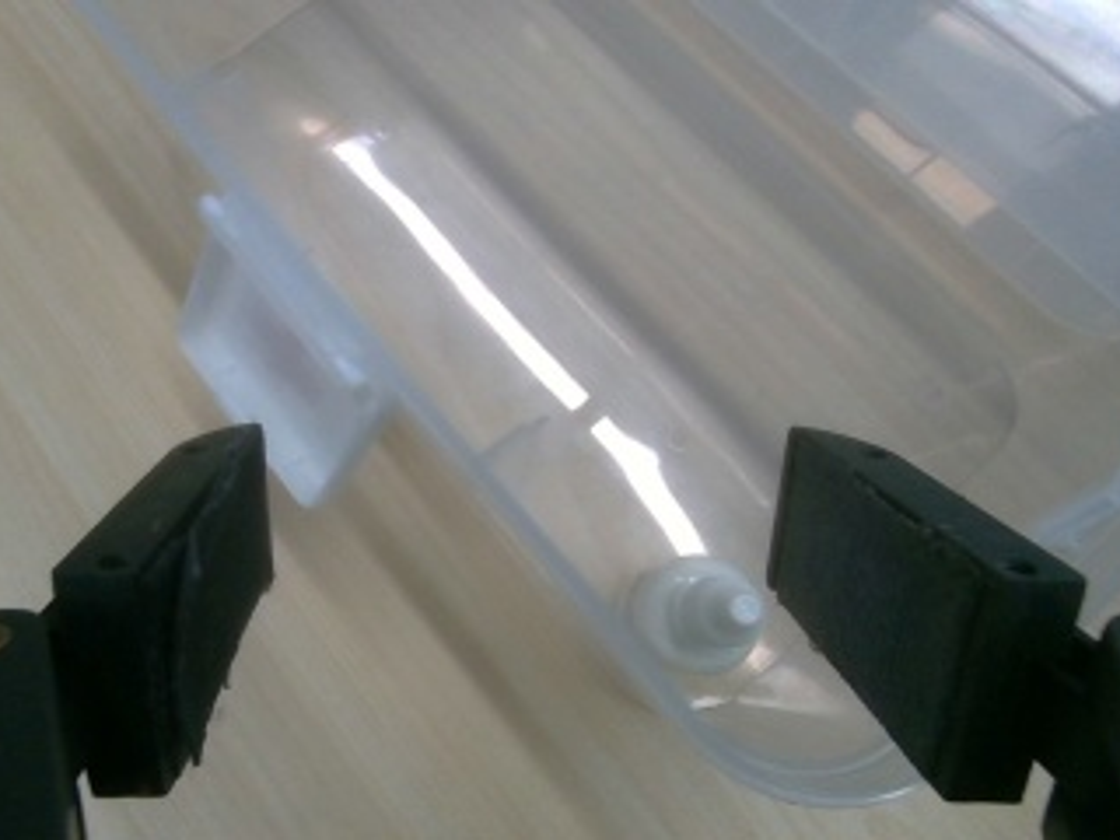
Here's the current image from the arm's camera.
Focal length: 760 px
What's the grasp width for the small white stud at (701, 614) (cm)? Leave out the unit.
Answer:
4.0
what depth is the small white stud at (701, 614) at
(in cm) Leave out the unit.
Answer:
24.7
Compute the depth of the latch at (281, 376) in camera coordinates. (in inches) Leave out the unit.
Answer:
8.2
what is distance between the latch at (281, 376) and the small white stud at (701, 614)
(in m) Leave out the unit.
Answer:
0.153
